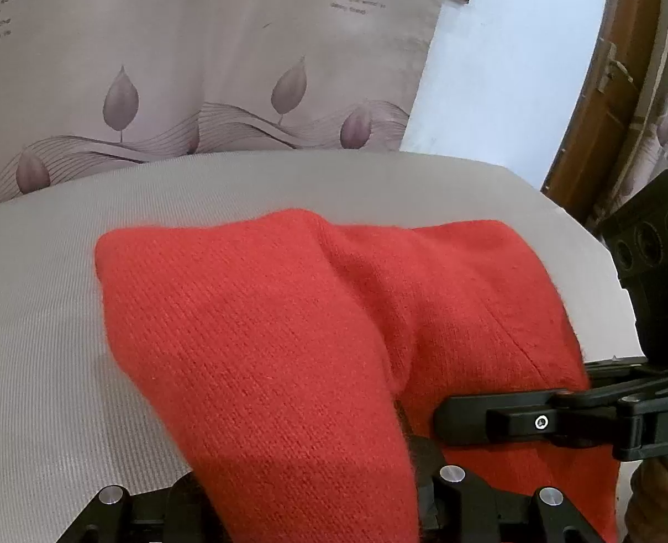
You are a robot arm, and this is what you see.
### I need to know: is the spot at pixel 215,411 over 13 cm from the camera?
No.

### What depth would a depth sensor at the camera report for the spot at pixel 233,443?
6 cm.

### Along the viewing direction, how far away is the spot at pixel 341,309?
8 cm.

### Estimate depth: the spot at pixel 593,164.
86 cm.

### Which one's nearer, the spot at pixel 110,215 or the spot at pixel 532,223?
The spot at pixel 110,215.

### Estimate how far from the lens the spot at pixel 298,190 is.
39 cm.

